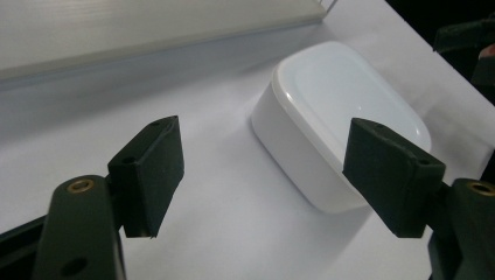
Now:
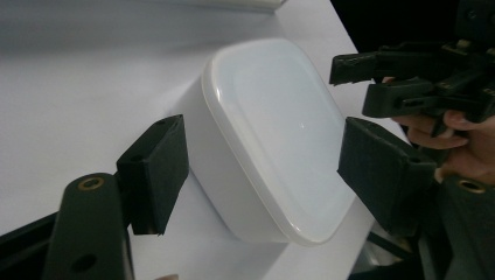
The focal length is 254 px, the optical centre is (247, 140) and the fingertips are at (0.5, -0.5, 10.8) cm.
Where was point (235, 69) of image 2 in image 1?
[296, 73]
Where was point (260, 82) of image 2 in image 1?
[319, 79]
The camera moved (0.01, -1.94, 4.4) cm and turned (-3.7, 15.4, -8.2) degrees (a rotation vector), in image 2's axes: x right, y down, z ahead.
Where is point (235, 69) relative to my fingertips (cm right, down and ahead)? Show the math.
Match in image 1: (296, 73)
Lens distortion: small
Without the rotation = (296, 73) rotated by (3.7, -15.4, 8.2) degrees = (238, 59)
Parallax in y = 59 − 69 = -10 px
Pixels from centre = 59 − 140 = -81 px
Depth = (focal length × move down − pixels from centre × move ahead) ÷ parallax = (254 × (-1.94) − (-81) × 4.4) ÷ (-10) = (-492.76 − (-356.4)) ÷ (-10) = -136.36 ÷ (-10) = 13.6 cm
Right of the camera = (x − centre x) × depth ÷ focal length = (235 − 247) × 13.6 ÷ 254 = -0.6 cm
Down from the camera = (y − centre y) × depth ÷ focal length = (69 − 140) × 13.6 ÷ 254 = -3.8 cm
From the fingertips = (right, down, depth) − fingertips = (-0.6, -3.8, 13.6) − (0.5, -0.5, 10.8) = (-1.1, -3.3, 2.8) cm
If I closed now, would that point be between the fingertips? no
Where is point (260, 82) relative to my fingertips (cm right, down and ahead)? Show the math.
Match in image 1: (319, 79)
Lens distortion: small
Without the rotation = (319, 79) rotated by (3.7, -15.4, 8.2) degrees = (258, 70)
Parallax in y = 70 − 82 = -12 px
Pixels from centre = 70 − 140 = -70 px
Depth = (focal length × move down − pixels from centre × move ahead) ÷ parallax = (254 × (-1.94) − (-70) × 4.4) ÷ (-12) = (-492.76 − (-308)) ÷ (-12) = -184.76 ÷ (-12) = 15.4 cm
Right of the camera = (x − centre x) × depth ÷ focal length = (260 − 247) × 15.4 ÷ 254 = 0.8 cm
Down from the camera = (y − centre y) × depth ÷ focal length = (82 − 140) × 15.4 ÷ 254 = -3.5 cm
From the fingertips = (right, down, depth) − fingertips = (0.8, -3.5, 15.4) − (0.5, -0.5, 10.8) = (0.3, -3.0, 4.6) cm
If I closed now, would that point be between the fingertips? no
